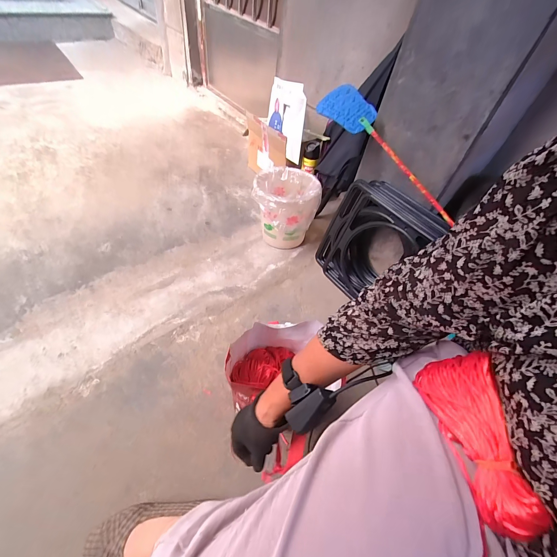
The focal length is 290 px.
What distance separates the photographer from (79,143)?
1.475 metres

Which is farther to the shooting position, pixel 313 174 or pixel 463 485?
pixel 313 174

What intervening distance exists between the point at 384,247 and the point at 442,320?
69.1 cm

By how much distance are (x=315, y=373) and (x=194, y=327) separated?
21.49 inches

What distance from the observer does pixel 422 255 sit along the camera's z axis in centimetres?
30.3

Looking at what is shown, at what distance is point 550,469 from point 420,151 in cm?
67.5

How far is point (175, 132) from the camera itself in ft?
5.261

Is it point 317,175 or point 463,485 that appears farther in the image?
point 317,175

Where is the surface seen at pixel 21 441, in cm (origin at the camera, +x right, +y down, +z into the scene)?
(-56.3, 35.8, 63.0)

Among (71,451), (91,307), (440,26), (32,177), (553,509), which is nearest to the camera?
(553,509)

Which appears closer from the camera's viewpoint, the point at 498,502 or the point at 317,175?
the point at 498,502

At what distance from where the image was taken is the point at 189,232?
1.132 metres

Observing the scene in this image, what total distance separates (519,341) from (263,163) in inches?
50.96

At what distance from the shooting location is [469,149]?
0.622 metres

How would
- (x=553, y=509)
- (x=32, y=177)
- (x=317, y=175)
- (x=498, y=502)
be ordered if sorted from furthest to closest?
(x=32, y=177) > (x=317, y=175) > (x=498, y=502) > (x=553, y=509)

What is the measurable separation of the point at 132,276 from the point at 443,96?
3.260 ft

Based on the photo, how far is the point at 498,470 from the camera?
8.15 inches

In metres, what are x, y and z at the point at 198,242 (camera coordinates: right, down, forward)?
(-0.308, -0.138, 1.105)

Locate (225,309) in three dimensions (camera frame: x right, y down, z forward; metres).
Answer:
(-0.164, 0.097, 0.889)

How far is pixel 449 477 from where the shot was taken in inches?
8.47

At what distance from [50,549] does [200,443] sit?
302 millimetres

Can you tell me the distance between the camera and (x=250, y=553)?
0.606 ft

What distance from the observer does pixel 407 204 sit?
0.745 metres
